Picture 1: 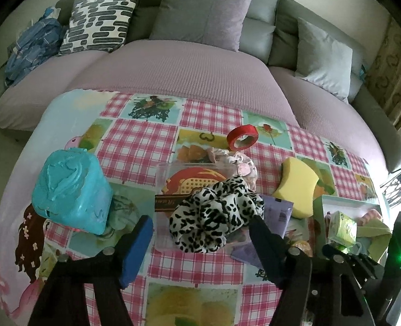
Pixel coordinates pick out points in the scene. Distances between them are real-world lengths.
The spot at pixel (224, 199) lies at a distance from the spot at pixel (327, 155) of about 38.2 cm.
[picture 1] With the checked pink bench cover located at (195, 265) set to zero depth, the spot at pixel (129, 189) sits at 4.3 cm.
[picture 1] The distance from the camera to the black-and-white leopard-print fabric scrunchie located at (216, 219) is 11.8 cm.
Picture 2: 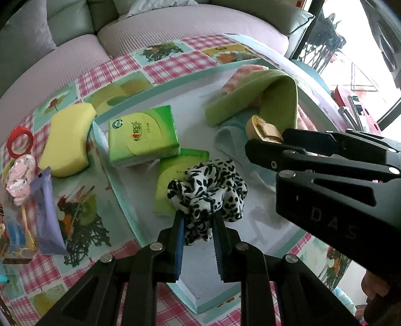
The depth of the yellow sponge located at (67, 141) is 14.6 cm.
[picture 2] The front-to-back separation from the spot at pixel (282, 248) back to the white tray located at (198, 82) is 8.5 cm.
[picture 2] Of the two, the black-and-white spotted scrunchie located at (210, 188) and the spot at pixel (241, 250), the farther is the black-and-white spotted scrunchie located at (210, 188).
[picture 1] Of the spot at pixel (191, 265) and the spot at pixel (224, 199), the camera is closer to the spot at pixel (224, 199).
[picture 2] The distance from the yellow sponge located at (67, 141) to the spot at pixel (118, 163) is 9.3 cm.
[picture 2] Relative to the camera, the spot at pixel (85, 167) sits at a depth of 15.9 cm.
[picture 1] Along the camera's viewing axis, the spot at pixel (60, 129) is 25.2 cm out.
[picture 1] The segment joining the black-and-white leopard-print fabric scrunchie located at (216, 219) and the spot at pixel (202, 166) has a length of 8.4 cm.
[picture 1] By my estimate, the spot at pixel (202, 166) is 19.2 cm from the camera.
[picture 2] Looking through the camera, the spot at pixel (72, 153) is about 14.2 cm away.
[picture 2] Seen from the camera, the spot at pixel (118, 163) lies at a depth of 12.9 cm.
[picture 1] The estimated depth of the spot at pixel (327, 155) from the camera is 34.0 cm.
